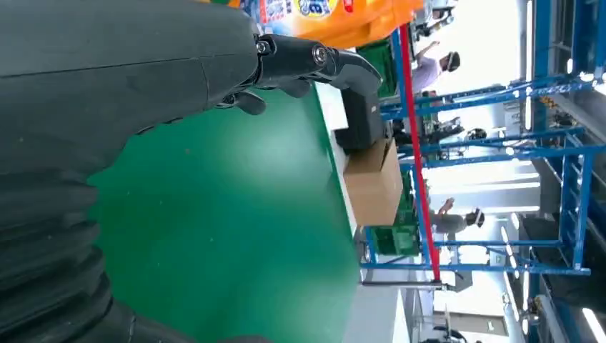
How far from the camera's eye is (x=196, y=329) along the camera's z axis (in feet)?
1.095

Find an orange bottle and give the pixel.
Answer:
(336, 13)
